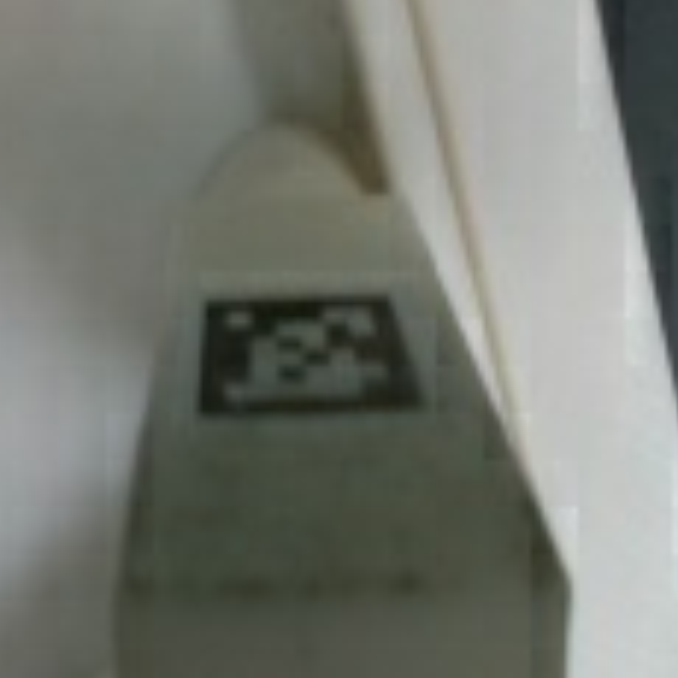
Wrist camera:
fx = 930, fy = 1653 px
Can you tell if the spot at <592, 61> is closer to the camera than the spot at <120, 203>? yep
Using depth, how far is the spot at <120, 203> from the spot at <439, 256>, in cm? Taking depth into account, the spot at <120, 203> and the spot at <439, 256> are 5.2 cm apart.
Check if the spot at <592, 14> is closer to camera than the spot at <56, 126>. yep
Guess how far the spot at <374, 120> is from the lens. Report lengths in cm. By my estimate, the spot at <374, 120> is 12.5 cm from the camera.
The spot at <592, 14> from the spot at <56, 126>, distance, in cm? Going straight from the spot at <592, 14> to the spot at <56, 126> covers 8.0 cm.
